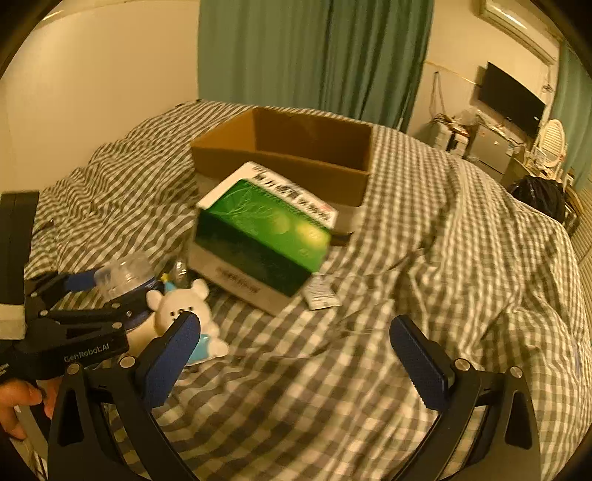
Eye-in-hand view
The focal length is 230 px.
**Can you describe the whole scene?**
A bed with rumpled bedding has an open brown box, a green and white box, and a small white plush toy on it. Black gripper jaws are in the foreground, with another black gripper and a hand at the left. Behind the bed are green curtains, a dark screen on the wall and an air conditioner.

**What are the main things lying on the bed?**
Two boxes, a plush toy, a clear plastic container and a small tag.

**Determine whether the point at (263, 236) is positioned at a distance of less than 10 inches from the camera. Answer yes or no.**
yes

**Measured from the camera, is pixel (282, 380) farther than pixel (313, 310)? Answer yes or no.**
no

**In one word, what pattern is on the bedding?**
Checkered

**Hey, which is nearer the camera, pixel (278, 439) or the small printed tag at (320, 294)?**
pixel (278, 439)

